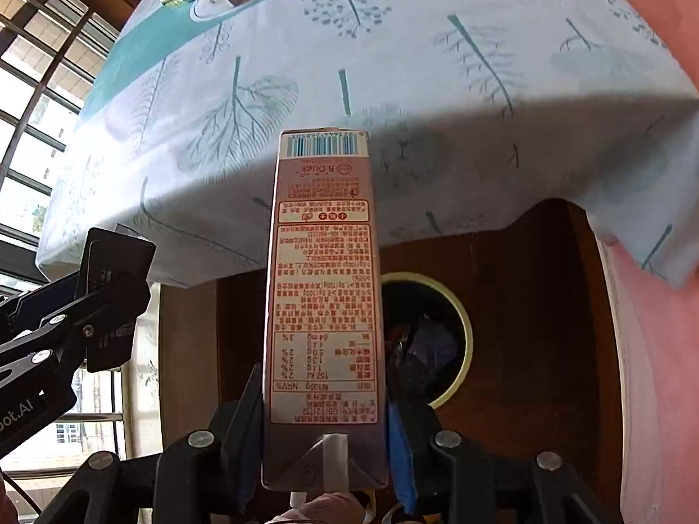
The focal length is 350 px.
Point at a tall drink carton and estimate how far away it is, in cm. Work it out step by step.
Position in the image: (325, 310)
Opposite edges: (266, 310), (381, 310)
Size in pixels = 381 - 266 = 115 px
Real size ~ 3.7 cm
Depth = focal length * real size / size in pixels = 350 * 3.7 / 115 = 11.3 cm
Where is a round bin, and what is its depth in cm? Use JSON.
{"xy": [448, 343], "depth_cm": 64.6}
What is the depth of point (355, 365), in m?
0.10
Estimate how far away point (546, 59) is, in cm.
13.5
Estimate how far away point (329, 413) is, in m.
0.10
